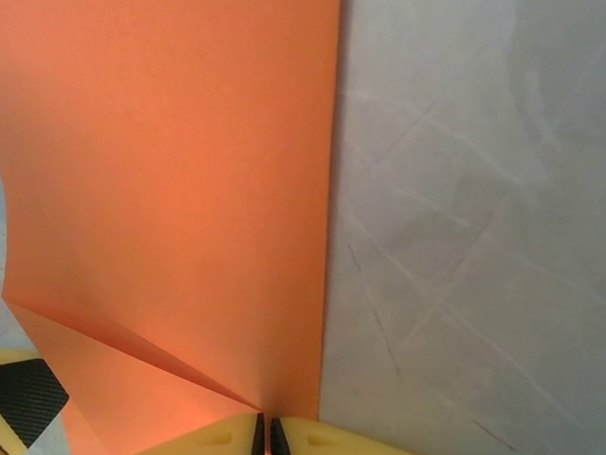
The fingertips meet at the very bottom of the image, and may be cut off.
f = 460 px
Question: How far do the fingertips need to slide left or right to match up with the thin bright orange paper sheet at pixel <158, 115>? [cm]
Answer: 2.0 cm to the left

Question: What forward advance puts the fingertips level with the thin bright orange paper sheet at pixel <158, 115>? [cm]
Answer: ~1.3 cm

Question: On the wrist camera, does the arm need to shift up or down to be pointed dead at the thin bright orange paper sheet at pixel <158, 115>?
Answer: Up

